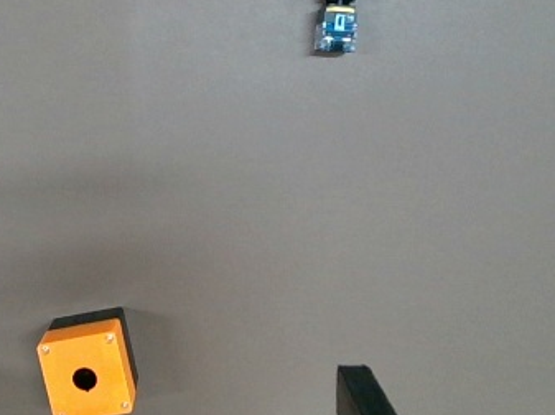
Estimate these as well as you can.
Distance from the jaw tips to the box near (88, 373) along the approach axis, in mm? 391 mm
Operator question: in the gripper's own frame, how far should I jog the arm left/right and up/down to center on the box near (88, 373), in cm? left by 7.9 cm, down by 19.0 cm
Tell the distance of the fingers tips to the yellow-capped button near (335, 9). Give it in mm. 446 mm
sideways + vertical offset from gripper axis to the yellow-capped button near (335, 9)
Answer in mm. right by 138 mm, up by 133 mm
